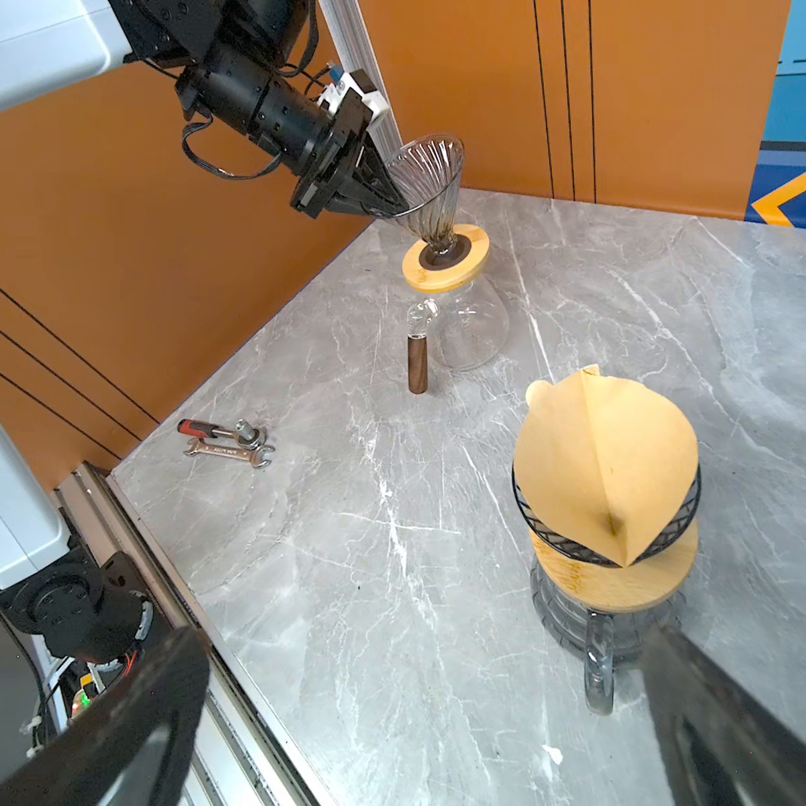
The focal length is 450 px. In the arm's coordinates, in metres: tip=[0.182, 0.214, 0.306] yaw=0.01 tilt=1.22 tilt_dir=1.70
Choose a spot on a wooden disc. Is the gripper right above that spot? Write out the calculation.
Wooden disc: pixel (627, 589)
Where the gripper would land: (562, 768)
Offset right in the picture ≈ 0.061 m
Offset up in the picture ≈ 0.066 m
Picture right, in the arm's axes = (cos(yaw), sin(yaw)) = (cos(0.01), sin(0.01)) = (1.000, 0.010)
Picture up, in the arm's axes = (-sin(yaw), cos(yaw)) = (-0.010, 1.000)
Move = offset right * picture right + offset up * picture up = 0.061 * (1.000, 0.010) + 0.066 * (-0.010, 1.000) = (0.060, 0.067) m
New position = tip + move = (0.182, 0.214) + (0.060, 0.067) = (0.242, 0.281) m
Distance to move = sqrt(0.060^2 + 0.067^2) = 0.090 m
Lined up (within 0.02 m)? 0.090 >= 0.02, so no
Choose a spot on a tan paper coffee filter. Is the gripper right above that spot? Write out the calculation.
Tan paper coffee filter: pixel (604, 457)
Where the gripper would land: (562, 768)
Offset right in the picture ≈ 0.064 m
Offset up in the picture ≈ 0.128 m
Picture right, in the arm's axes = (cos(yaw), sin(yaw)) = (cos(0.01), sin(0.01)) = (1.000, 0.010)
Picture up, in the arm's axes = (-sin(yaw), cos(yaw)) = (-0.010, 1.000)
Move = offset right * picture right + offset up * picture up = 0.064 * (1.000, 0.010) + 0.128 * (-0.010, 1.000) = (0.063, 0.129) m
New position = tip + move = (0.182, 0.214) + (0.063, 0.129) = (0.245, 0.343) m
Distance to move = sqrt(0.063^2 + 0.129^2) = 0.144 m
Lined up (within 0.02 m)? 0.144 >= 0.02, so no
